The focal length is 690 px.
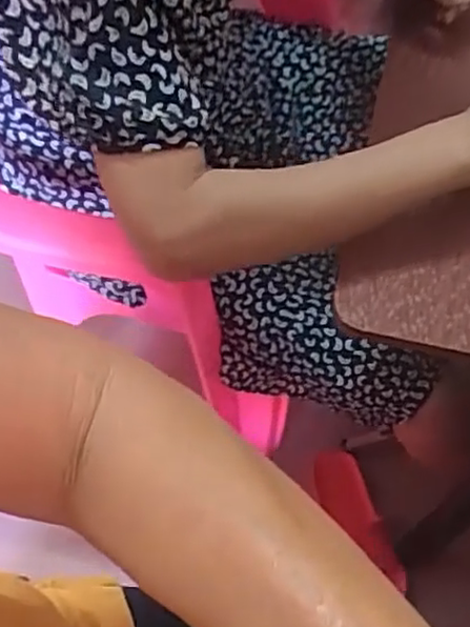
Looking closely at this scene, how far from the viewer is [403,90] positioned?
682 mm

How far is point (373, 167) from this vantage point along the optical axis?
529 mm

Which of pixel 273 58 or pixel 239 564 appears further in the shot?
pixel 273 58

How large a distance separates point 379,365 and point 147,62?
13.30 inches

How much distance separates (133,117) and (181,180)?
5.1cm

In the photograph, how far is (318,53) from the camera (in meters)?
0.837

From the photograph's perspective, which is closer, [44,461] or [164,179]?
[44,461]

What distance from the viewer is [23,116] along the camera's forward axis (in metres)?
0.678

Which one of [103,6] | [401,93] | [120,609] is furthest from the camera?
[401,93]

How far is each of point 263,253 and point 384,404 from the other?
0.764 ft

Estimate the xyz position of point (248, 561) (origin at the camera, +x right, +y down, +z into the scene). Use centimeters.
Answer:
(0.4, 7.9, 21.5)

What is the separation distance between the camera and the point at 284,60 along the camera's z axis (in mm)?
834

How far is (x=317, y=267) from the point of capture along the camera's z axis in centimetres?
71.7

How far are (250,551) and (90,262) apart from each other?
441mm

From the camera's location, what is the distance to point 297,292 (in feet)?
2.289

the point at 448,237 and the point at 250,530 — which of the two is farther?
the point at 448,237

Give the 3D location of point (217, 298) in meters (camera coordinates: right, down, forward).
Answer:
(-0.016, -0.013, 0.699)

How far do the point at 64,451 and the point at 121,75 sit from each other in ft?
1.047

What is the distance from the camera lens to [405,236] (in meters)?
0.547

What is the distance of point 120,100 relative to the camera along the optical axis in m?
0.484

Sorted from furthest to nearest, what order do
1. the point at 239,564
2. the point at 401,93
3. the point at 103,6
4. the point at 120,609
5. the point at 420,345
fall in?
the point at 401,93
the point at 420,345
the point at 103,6
the point at 120,609
the point at 239,564

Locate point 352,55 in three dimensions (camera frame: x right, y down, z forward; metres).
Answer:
(0.138, -0.293, 0.834)

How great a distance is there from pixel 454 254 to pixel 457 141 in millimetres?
86
